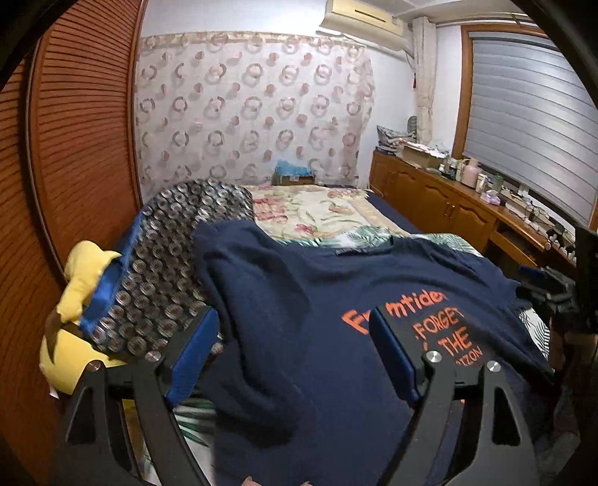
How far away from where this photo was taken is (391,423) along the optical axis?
0.158 metres

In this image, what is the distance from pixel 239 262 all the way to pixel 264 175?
2.007m

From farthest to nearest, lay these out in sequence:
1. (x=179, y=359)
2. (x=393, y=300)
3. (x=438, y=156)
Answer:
1. (x=438, y=156)
2. (x=393, y=300)
3. (x=179, y=359)

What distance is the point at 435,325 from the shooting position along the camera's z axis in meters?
0.257

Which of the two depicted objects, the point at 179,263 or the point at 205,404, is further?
the point at 179,263

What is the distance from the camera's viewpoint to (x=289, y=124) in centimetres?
187.3

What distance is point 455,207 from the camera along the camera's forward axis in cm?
131.6

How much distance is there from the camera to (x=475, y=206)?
1152 millimetres

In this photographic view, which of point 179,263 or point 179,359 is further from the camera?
point 179,263

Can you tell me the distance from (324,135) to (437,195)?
1.160m

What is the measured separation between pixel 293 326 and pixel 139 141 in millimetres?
2182

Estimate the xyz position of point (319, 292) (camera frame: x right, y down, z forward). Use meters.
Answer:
(0.034, 0.054, 0.300)

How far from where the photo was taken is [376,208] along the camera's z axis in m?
1.376

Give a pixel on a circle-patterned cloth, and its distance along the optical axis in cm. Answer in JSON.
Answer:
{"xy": [171, 261], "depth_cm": 23.7}

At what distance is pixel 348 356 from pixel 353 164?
2.217 metres

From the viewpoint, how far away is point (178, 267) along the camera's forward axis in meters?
0.229

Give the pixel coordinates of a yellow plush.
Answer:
[82,284]

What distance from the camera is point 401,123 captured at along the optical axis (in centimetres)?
207.4

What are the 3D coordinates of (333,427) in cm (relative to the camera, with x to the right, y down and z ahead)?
(3.5, 15.5, 15.7)
